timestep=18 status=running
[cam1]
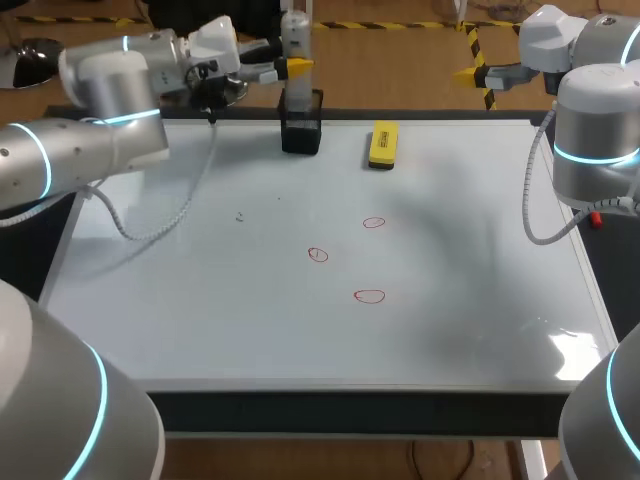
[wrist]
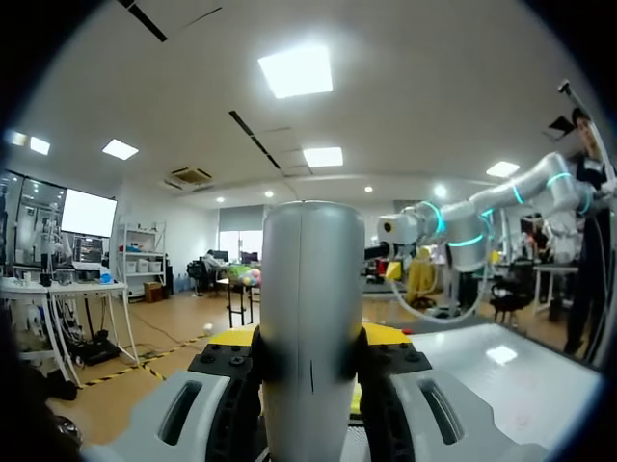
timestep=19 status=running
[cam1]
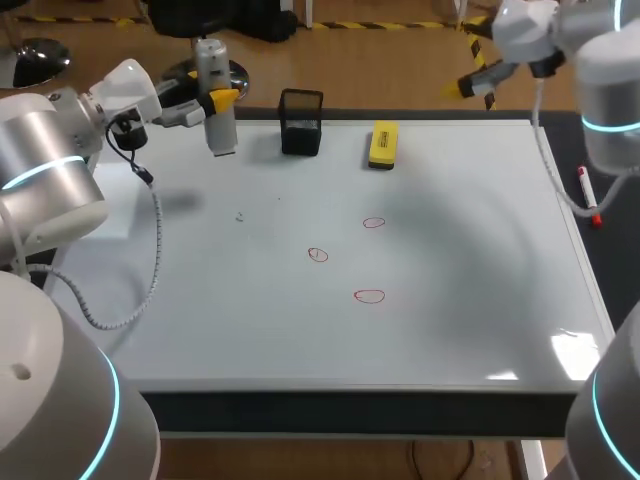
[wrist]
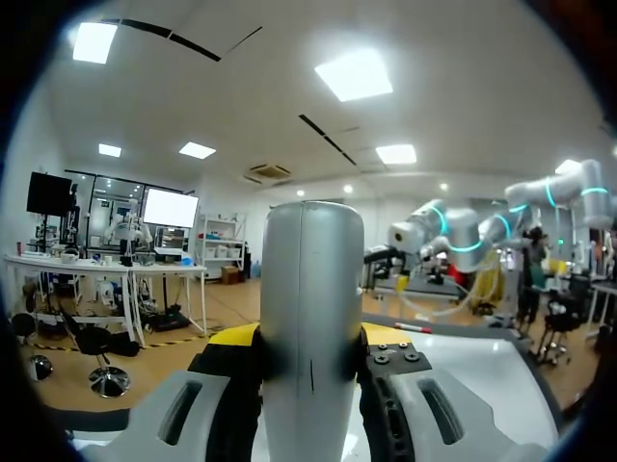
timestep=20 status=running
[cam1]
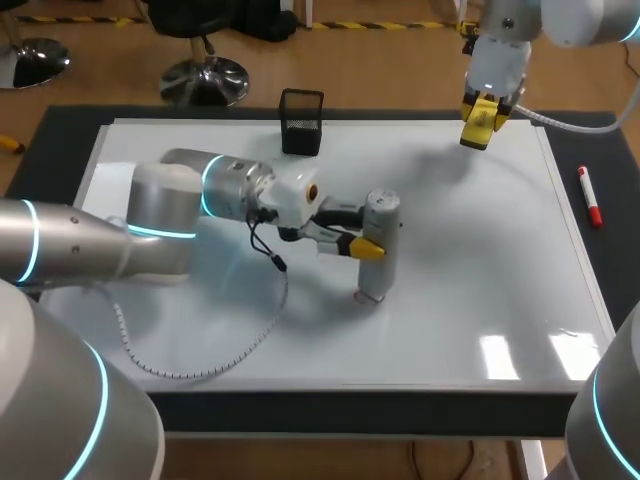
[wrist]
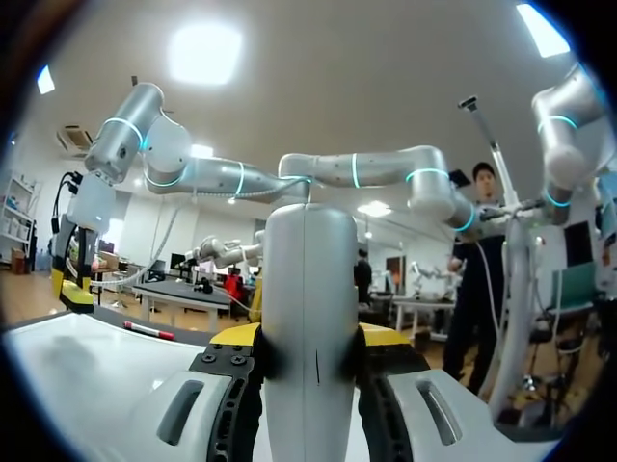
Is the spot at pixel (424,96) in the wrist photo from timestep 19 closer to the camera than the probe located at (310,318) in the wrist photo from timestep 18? Nope
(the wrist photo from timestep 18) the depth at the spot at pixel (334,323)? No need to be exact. 8 centimeters
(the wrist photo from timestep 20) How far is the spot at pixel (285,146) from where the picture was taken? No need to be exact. 257 centimeters
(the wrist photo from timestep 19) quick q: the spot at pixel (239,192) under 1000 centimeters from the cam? Yep
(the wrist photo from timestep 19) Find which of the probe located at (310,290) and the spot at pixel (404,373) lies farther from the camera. The probe located at (310,290)
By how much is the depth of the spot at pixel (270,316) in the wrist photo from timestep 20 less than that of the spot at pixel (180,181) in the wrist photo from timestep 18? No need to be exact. 353 centimeters
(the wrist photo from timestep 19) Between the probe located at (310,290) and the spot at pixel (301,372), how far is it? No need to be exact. 4 centimeters
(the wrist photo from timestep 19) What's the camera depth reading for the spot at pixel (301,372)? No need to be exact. 7 centimeters
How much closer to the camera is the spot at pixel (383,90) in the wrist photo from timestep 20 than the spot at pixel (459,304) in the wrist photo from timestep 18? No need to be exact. 30 centimeters
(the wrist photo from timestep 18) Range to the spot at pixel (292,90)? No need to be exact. 159 centimeters
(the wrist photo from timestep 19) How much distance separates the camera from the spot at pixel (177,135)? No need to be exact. 244 centimeters
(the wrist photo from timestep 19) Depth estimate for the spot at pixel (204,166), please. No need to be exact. 379 centimeters
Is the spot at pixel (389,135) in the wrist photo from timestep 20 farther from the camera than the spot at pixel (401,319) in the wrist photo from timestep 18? Nope
